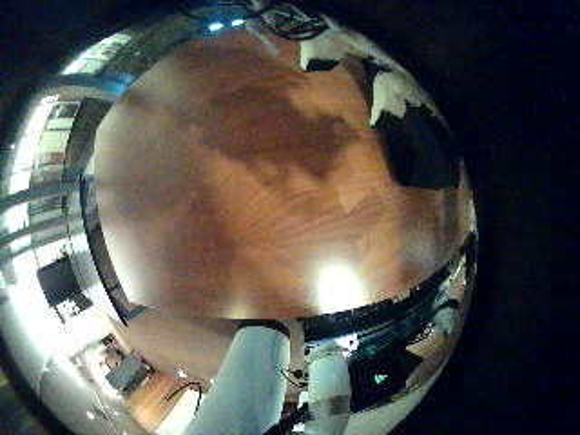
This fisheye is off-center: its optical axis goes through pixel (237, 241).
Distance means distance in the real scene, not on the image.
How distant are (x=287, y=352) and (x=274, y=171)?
3.886 ft

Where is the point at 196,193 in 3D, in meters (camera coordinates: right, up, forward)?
(-0.051, 0.063, 0.167)

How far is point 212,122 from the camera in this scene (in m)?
0.136

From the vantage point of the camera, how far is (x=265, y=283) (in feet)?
0.553

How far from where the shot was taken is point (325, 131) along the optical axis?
102 millimetres

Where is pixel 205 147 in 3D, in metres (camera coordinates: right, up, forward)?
(-0.038, 0.118, 0.148)

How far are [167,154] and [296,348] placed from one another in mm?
1714

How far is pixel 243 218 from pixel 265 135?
3.91 inches

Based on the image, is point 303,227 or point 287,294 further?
point 287,294

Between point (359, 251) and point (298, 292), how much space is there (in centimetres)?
9.1

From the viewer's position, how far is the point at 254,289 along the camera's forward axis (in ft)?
0.577

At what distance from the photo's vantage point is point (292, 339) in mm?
1084

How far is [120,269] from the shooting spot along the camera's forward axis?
290 mm

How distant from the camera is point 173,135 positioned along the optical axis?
0.156 meters

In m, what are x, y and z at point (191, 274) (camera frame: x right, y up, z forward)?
(-0.070, -0.053, 0.204)

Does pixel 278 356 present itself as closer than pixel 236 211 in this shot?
No

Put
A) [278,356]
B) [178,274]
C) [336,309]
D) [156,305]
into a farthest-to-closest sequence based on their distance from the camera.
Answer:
[278,356] → [156,305] → [178,274] → [336,309]

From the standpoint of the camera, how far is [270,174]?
13.5 cm

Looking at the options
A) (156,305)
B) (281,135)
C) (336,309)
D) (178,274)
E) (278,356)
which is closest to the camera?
(281,135)

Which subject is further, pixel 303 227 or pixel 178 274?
pixel 178 274

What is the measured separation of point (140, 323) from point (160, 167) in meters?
3.054

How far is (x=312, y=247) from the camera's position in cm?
14.0

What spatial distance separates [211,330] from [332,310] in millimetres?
1552
